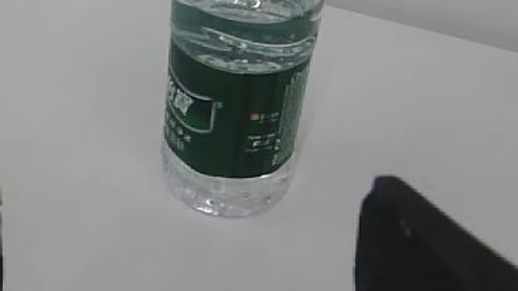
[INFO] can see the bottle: Yes
